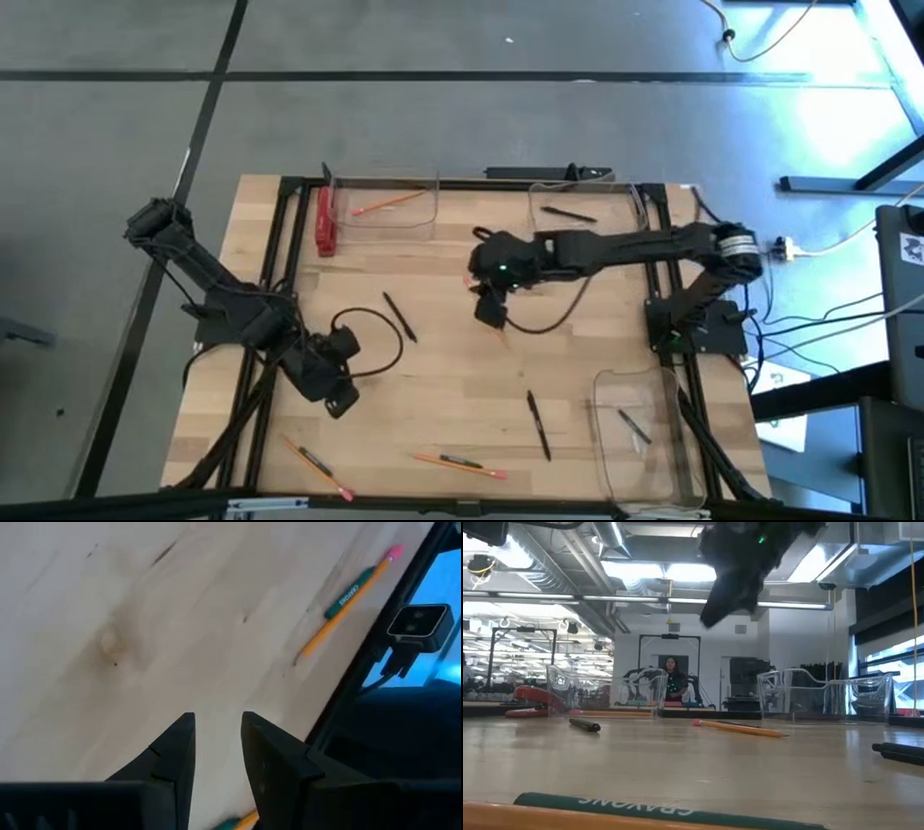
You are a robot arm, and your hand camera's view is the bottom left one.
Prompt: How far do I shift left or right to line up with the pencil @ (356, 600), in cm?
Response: right: 17.2 cm

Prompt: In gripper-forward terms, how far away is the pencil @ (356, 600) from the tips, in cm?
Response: roughly 21.8 cm

